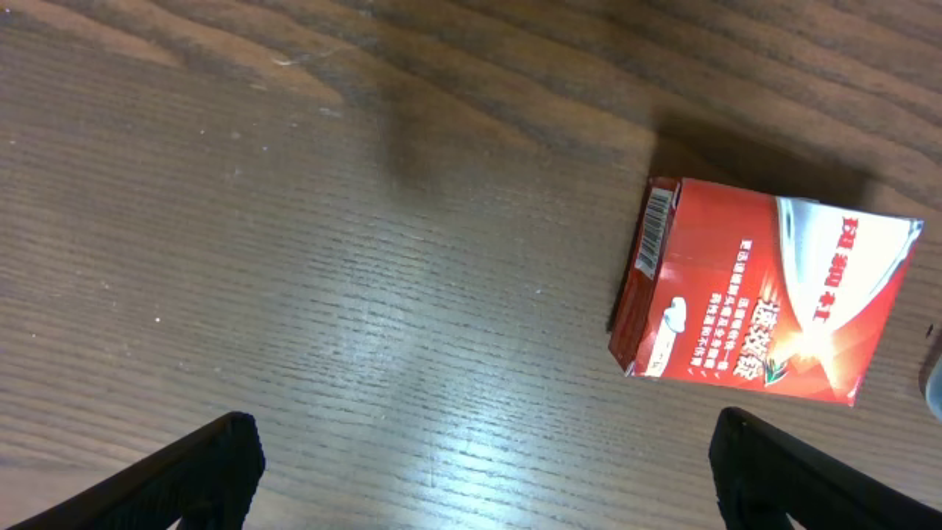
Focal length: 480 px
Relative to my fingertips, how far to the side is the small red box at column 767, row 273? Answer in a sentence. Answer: Measured left/right from the fingertips, the small red box sits 9.8 cm right.
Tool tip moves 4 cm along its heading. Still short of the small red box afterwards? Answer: Yes
